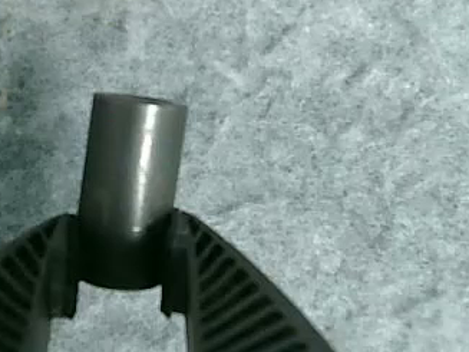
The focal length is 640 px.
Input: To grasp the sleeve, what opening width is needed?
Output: It measures about 19 millimeters.
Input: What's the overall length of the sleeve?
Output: I'd put the sleeve at 37 millimeters.
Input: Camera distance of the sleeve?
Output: Roughly 123 millimeters from the viewpoint.
